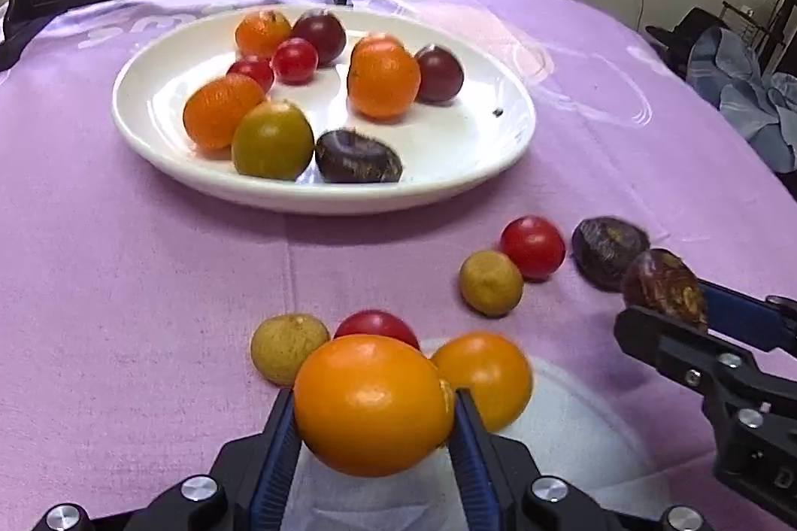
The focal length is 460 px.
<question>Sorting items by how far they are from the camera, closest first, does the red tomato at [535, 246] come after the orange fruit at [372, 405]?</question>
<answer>yes</answer>
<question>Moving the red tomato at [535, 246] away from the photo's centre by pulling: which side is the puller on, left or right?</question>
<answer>right</answer>
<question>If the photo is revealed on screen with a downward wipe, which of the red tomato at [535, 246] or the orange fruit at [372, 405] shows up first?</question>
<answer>the red tomato</answer>
